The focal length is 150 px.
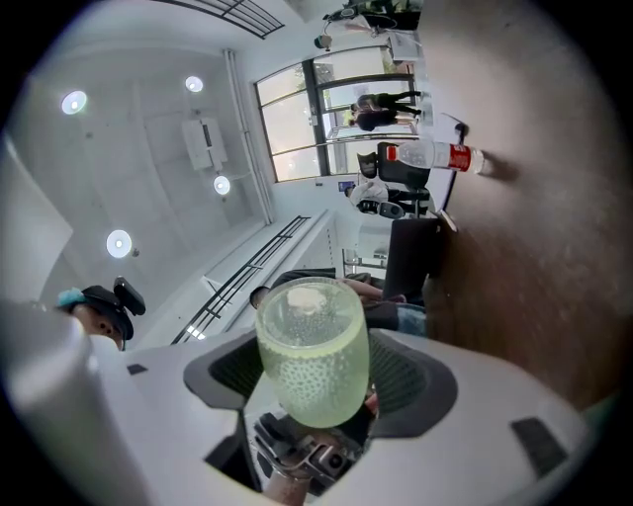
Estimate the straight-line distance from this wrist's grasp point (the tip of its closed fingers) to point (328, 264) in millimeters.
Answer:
4737

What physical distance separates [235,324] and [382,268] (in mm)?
4433

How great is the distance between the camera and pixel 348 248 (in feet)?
15.38

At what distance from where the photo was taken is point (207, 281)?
3.34 meters

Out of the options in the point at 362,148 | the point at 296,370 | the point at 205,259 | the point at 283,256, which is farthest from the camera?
the point at 205,259

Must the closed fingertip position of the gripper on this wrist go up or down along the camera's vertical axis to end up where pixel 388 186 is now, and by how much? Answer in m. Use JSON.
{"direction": "up", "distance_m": 1.383}

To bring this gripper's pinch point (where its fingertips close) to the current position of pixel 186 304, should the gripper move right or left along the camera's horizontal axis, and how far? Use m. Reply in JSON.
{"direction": "left", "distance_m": 3.287}

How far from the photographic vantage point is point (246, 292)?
2093 millimetres

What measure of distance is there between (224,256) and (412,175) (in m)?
4.34

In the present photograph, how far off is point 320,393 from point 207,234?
16.299ft

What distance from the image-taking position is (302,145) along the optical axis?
3.55 meters

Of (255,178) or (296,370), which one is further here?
(255,178)

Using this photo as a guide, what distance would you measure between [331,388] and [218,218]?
5101 millimetres

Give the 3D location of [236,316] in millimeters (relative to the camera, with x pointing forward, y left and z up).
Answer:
(1843, 1134, -848)

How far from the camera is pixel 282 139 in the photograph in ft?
11.80

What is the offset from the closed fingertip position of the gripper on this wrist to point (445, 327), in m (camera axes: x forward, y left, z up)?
(0.229, -0.383, -0.159)

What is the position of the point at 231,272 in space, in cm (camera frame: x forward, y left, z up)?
(311.2, 196.8, -37.3)

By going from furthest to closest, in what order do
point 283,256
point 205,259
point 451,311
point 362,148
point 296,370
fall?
point 205,259 > point 362,148 > point 283,256 > point 451,311 > point 296,370

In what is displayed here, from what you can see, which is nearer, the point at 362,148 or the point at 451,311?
the point at 451,311

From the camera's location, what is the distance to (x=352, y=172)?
3.58 meters

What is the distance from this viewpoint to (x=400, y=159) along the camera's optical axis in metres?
0.28

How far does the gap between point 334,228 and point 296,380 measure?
4.48 meters

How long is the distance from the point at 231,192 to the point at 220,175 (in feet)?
2.45

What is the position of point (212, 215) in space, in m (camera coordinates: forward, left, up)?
(3.774, 3.126, 1.181)

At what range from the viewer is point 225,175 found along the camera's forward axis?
3590 mm

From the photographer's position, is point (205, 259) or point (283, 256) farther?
point (205, 259)

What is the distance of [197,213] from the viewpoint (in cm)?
334.6
